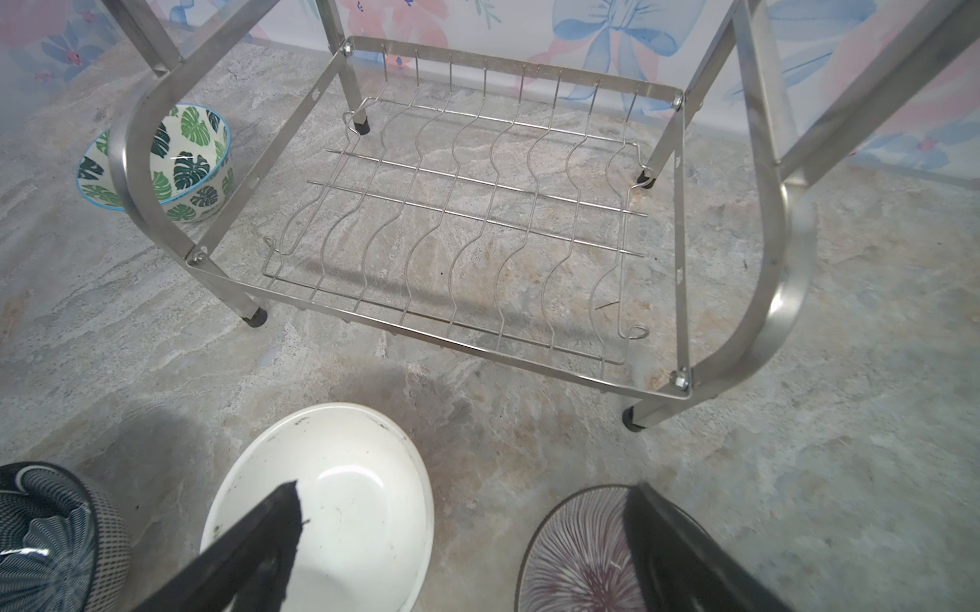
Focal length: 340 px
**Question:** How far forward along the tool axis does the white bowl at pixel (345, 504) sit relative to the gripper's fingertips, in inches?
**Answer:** 3.4

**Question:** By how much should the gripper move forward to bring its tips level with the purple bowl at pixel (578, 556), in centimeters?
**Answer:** 5.9

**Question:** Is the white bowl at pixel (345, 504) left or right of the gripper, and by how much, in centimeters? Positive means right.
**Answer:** -7.6

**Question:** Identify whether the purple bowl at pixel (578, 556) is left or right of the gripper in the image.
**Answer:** right

